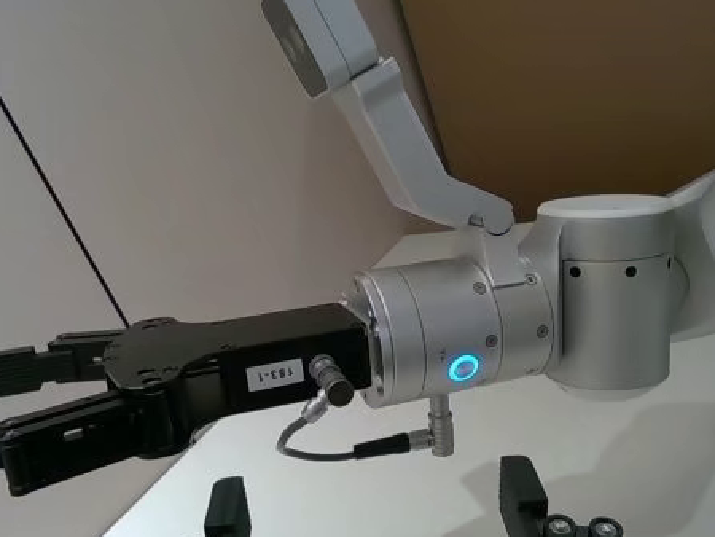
- pixel column 411, row 50 distance to camera: 85.6 centimeters
- pixel column 287, row 287 vs pixel column 153, row 284 depth delta: 13.3 centimeters
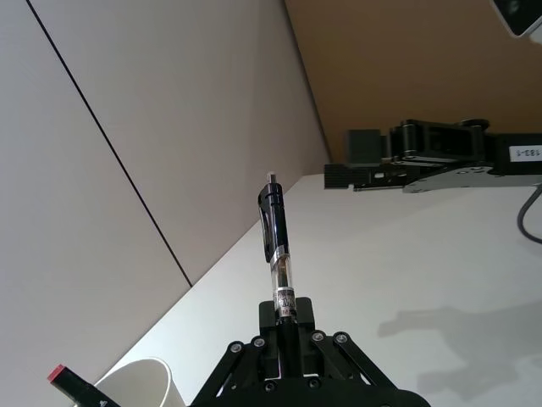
- pixel column 221, row 45 distance to camera: 64.0 centimeters
- pixel column 174, row 81 vs pixel column 154, row 366 depth delta: 27.8 centimeters
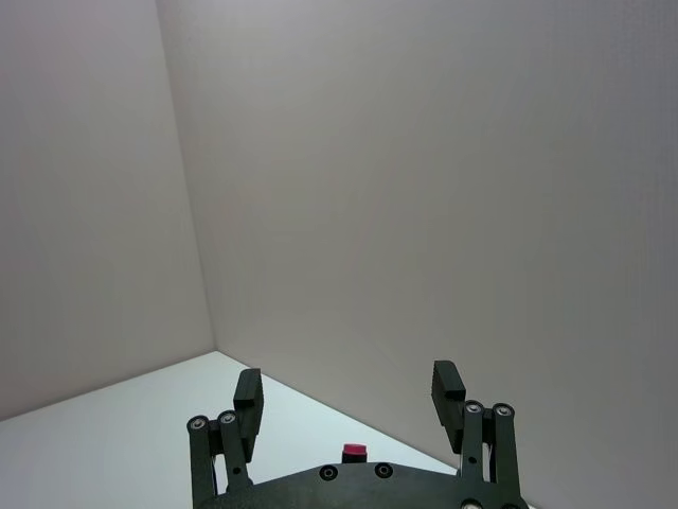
- pixel column 555, row 285 distance to camera: 32.9 centimeters
- pixel column 78, row 360 vs pixel column 607, row 268 depth delta: 40.2 centimeters
